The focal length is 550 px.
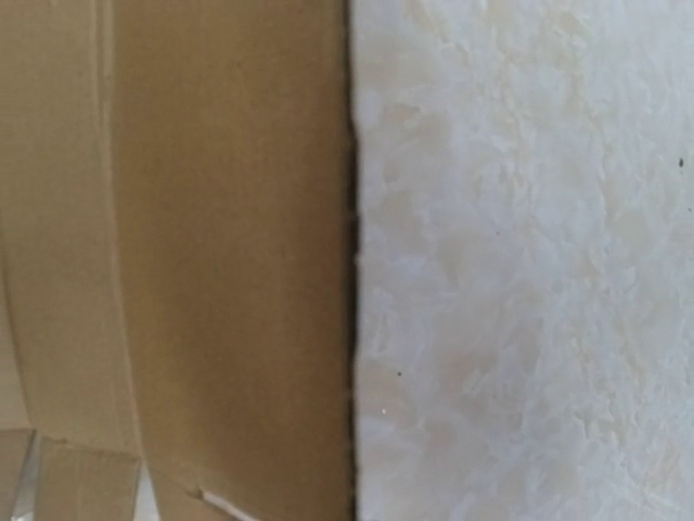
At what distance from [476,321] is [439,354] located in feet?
0.09

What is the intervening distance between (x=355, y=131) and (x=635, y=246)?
22.1cm

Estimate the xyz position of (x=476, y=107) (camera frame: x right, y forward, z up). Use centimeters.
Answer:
(6.9, 27.2, 7.8)

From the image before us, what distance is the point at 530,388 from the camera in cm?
31.3

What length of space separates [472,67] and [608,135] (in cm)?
11.4

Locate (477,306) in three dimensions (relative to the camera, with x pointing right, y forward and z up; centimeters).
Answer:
(7.2, 28.7, -2.4)

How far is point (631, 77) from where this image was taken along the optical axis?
0.33 metres

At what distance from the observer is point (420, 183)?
0.26m

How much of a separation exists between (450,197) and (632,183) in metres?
0.15

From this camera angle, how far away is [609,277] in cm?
33.4

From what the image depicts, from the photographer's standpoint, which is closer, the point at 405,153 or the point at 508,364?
the point at 405,153

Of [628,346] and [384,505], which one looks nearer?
[384,505]

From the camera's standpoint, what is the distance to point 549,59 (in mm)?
292

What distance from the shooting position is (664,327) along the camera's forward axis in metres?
0.37

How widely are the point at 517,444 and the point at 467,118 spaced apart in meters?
0.19

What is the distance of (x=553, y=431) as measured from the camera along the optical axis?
32.7 cm

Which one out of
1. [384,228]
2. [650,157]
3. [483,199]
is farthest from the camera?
[650,157]

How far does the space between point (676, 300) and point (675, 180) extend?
89 millimetres

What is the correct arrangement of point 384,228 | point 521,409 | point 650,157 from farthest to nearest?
1. point 650,157
2. point 521,409
3. point 384,228

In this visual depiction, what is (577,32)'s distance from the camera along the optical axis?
300 millimetres

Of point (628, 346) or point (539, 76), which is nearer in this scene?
point (539, 76)

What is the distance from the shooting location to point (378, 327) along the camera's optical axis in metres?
0.26

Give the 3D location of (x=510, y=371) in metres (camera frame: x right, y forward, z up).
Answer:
(0.096, 0.303, -0.063)
